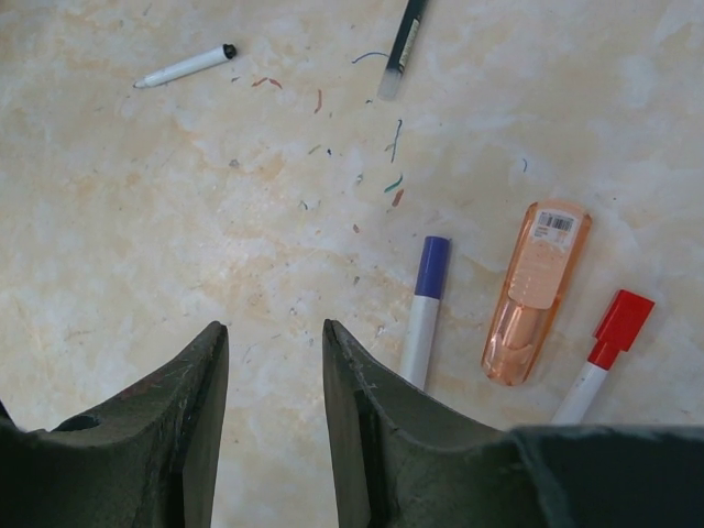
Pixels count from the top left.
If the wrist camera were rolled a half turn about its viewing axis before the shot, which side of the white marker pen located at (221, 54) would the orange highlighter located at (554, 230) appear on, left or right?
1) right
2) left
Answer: 2
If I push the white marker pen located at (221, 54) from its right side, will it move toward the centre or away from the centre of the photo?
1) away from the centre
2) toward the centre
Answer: 1
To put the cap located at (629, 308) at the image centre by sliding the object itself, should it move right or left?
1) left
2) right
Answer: 1
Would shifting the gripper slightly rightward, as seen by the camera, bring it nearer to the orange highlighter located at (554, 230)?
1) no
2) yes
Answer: 2
